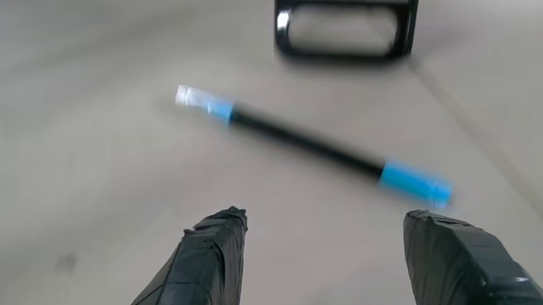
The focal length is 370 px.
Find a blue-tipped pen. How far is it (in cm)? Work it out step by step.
Position in the image: (393, 176)
Opposite edges: (177, 94), (451, 197)
Size in the image = √((451 - 177)² + (197 - 94)²) = 293 px
Real size ≈ 15.2 cm
Depth = focal length · real size / size in the image = 370 · 15.2 / 293 = 19.2 cm
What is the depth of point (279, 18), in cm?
22.3
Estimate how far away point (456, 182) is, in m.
0.182
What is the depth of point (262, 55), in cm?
21.9
